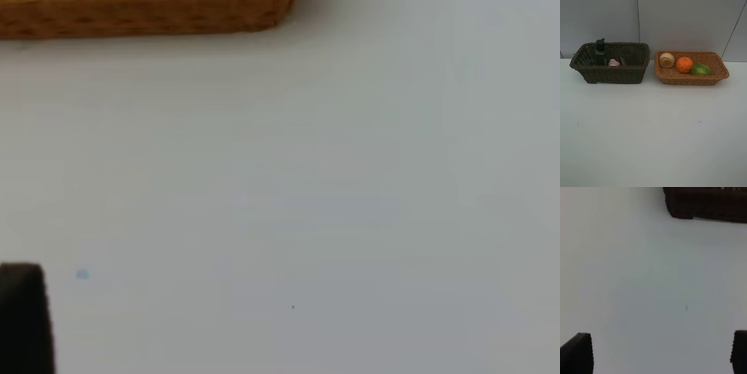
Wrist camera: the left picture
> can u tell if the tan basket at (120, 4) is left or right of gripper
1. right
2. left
2
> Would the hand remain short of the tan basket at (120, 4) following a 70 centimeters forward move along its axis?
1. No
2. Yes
1
